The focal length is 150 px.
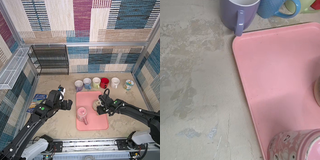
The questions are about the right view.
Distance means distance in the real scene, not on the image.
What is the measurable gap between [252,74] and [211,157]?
0.560ft

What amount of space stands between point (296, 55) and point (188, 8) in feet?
0.926

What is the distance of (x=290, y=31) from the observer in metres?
0.392

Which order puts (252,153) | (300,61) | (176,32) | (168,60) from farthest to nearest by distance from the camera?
(300,61) > (176,32) > (168,60) > (252,153)

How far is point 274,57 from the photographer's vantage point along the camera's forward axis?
1.183 ft

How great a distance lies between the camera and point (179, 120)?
29.1cm

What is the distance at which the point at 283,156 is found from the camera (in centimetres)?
22.6

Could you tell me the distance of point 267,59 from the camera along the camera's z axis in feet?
1.164

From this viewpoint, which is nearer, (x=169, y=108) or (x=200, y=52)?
(x=169, y=108)

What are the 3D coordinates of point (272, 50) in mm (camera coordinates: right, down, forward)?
(79, -69, 366)

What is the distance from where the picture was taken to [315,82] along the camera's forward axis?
33.9 centimetres

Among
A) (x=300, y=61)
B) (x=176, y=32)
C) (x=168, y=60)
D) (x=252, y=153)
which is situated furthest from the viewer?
(x=300, y=61)

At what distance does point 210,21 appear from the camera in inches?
14.41

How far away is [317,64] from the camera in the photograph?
37.4 cm

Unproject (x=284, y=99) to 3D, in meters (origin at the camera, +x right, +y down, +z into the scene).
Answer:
(0.098, 0.040, 0.331)

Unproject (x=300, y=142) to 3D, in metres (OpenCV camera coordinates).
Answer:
(0.080, 0.076, 0.200)

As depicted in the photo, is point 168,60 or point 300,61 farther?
point 300,61

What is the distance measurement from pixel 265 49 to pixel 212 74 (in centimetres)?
13.6

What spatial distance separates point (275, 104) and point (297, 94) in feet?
0.200

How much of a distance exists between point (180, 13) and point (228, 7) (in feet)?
0.417

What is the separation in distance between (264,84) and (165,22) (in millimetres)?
254

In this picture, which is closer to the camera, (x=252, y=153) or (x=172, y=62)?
(x=252, y=153)

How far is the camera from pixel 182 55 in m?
0.329
